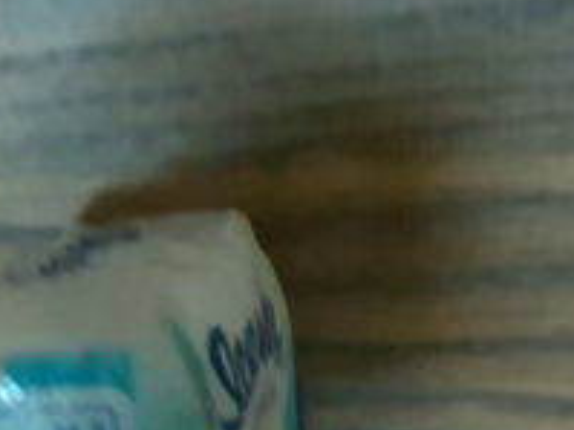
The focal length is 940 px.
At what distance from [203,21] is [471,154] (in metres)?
0.035

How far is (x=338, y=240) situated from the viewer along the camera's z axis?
0.375 ft

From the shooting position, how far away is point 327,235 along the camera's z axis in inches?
4.50

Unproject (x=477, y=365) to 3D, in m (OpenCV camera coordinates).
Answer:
(0.024, 0.019, 0.117)

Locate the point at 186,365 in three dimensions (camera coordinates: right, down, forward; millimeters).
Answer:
(-7, 11, 68)

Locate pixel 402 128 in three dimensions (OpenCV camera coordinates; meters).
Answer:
(0.014, -0.010, 0.112)

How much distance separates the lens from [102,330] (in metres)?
0.066

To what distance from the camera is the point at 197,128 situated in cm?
11.2

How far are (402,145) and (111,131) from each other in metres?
0.035

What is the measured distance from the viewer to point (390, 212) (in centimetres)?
11.4

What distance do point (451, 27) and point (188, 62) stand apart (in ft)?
0.101

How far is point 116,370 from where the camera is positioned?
0.064 m

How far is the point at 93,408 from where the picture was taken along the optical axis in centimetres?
6.3

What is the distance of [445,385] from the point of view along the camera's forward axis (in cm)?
11.7

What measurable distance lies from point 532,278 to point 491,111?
2.1 cm

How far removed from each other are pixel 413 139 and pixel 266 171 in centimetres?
1.8

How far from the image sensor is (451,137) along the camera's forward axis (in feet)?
0.369

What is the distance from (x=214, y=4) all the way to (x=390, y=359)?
4.8 centimetres
